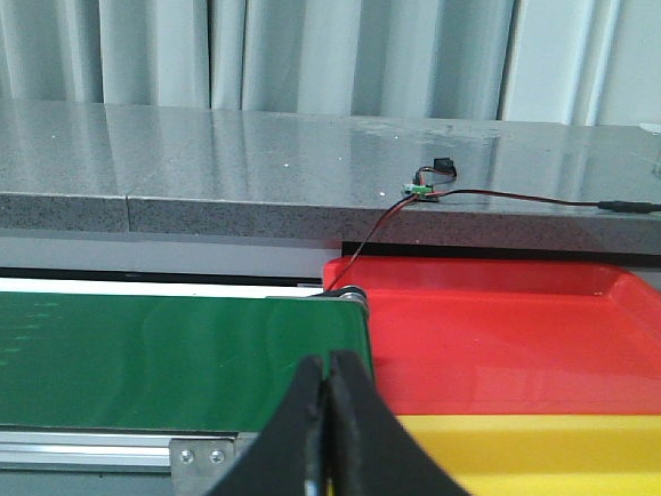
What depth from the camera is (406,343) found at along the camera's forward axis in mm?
507

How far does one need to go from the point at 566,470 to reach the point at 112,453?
0.274m

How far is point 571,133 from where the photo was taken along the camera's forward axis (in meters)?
1.035

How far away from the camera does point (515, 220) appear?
569 millimetres

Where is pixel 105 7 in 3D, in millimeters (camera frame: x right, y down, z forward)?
(-433, -462, 1083)

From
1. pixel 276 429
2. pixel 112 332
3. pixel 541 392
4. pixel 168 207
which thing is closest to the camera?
pixel 276 429

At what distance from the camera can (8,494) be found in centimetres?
30.5

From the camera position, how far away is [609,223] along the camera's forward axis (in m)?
0.570

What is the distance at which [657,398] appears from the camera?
0.446m

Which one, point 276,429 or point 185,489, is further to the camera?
point 185,489

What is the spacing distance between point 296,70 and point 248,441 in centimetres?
100.2

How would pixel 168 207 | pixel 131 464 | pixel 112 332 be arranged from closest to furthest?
pixel 131 464
pixel 112 332
pixel 168 207

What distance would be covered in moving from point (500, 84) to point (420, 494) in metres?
1.202

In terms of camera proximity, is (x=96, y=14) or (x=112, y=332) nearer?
(x=112, y=332)

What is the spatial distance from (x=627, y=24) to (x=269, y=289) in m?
0.909

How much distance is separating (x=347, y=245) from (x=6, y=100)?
0.910 m

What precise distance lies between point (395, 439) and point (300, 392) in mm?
21

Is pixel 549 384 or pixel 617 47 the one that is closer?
pixel 549 384

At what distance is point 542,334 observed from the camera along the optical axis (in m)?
0.533

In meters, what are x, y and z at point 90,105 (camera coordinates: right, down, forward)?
(-0.475, -0.282, 1.114)

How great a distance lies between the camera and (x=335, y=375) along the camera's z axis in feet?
0.331

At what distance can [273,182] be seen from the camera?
642 millimetres

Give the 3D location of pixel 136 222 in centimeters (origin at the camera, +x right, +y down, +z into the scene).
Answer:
(-19.7, -2.6, 56.9)
